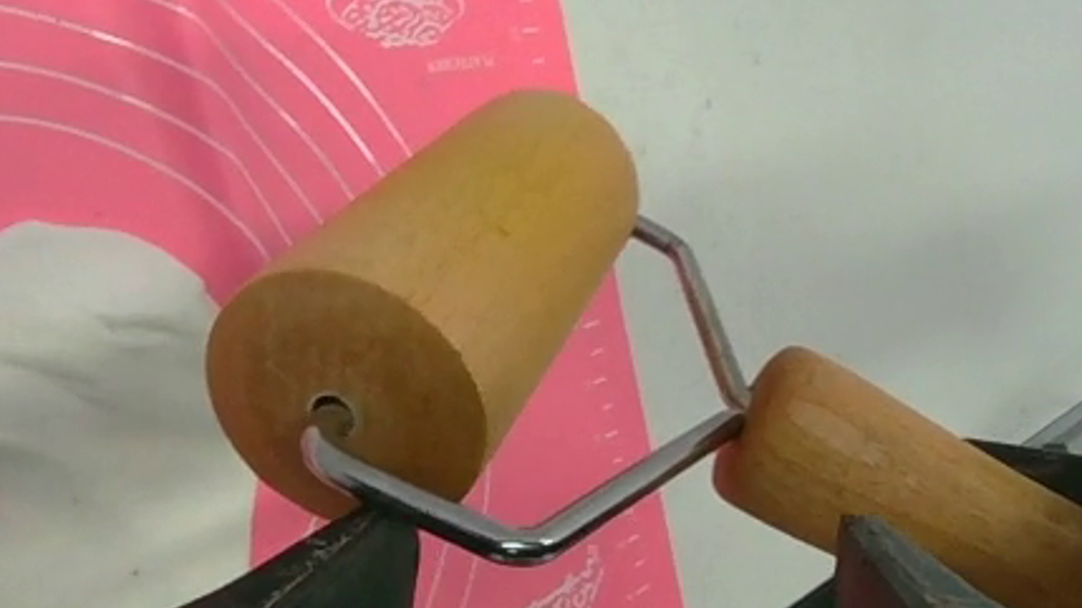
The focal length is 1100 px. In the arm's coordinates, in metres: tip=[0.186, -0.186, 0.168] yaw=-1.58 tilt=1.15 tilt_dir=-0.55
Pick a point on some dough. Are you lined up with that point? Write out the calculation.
Dough: at (71, 488)
Going straight down, the gripper lands at: (123, 481)
Gap right in the image ≈ -0.011 m
Gap up in the image ≈ -0.001 m
Image right, in the arm's axes = (cos(yaw), sin(yaw)) = (cos(-1.58), sin(-1.58)) = (-0.009, -1.000)
Image up, in the arm's axes = (-sin(yaw), cos(yaw)) = (1.000, -0.009)
Move = gap right × image right + gap up × image up = -0.011 × (-0.009, -1.000) + (-0.001) × (1.000, -0.009) = (-0.001, 0.011) m
New position = tip + move = (0.186, -0.186) + (-0.001, 0.011) = (0.185, -0.175) m
Distance to move = √((-0.001)² + 0.011²) = 0.011 m
Lined up (within 0.02 m)? 0.011 < 0.02, so yes
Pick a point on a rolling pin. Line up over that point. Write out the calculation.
Rolling pin: at (392, 336)
Going straight down, the gripper lands at: (123, 481)
Gap right in the image ≈ -0.026 m (measured in the arm's xy plane; from this camera angle, the point appears right of the landing spot)
Gap up in the image ≈ 0.025 m
Image right, in the arm's axes = (cos(yaw), sin(yaw)) = (cos(-1.58), sin(-1.58)) = (-0.009, -1.000)
Image up, in the arm's axes = (-sin(yaw), cos(yaw)) = (1.000, -0.009)
Move = gap right × image right + gap up × image up = -0.026 × (-0.009, -1.000) + 0.025 × (1.000, -0.009) = (0.025, 0.026) m
New position = tip + move = (0.186, -0.186) + (0.025, 0.026) = (0.211, -0.160) m
Distance to move = √(0.025² + 0.026²) = 0.036 m
Lined up before the move (within 0.02 m)? 0.036 ≥ 0.02, so no
